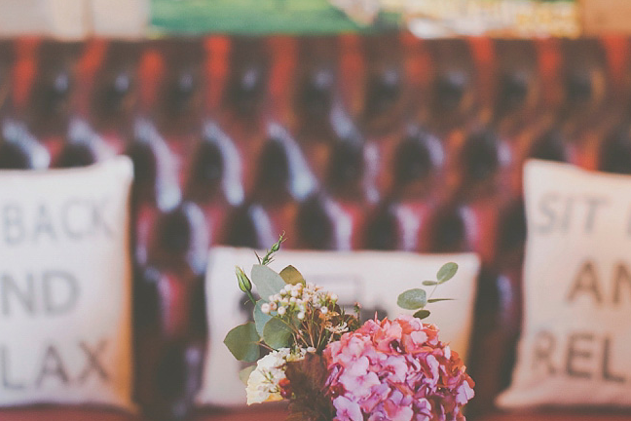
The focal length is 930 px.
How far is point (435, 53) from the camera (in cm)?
168.5
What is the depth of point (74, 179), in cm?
153.6
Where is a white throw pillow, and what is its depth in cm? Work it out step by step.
Location: (350, 290)
Opposite edges: (209, 322), (478, 271)
Apparent span = sqrt((478 - 209)**2 + (322 - 271)**2) = 274 px
Real span ~ 44.5 cm
Distance from the camera = focal length * real span / apparent span = 930 * 44.5 / 274 = 151.0 cm
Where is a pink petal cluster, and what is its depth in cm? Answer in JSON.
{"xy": [396, 385], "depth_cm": 95.9}
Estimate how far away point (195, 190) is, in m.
1.634
